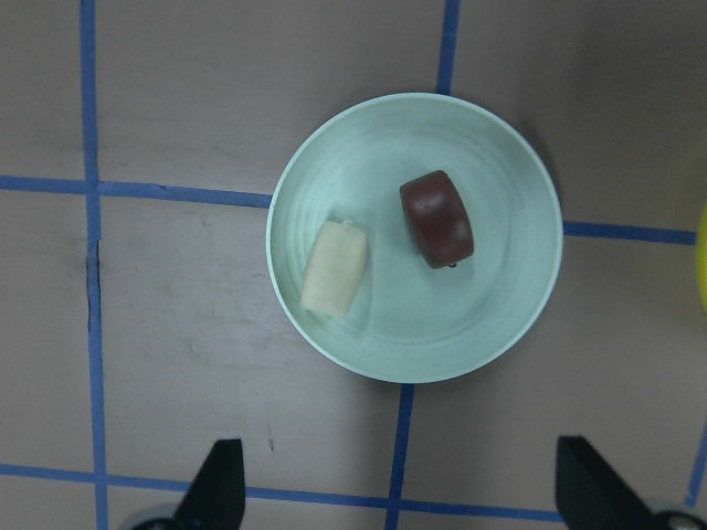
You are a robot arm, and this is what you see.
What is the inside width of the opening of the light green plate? 7 inches.
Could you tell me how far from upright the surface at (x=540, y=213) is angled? 57 degrees.
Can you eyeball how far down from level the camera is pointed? 77 degrees.
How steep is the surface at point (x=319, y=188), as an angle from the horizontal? 19 degrees.
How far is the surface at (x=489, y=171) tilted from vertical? 81 degrees.
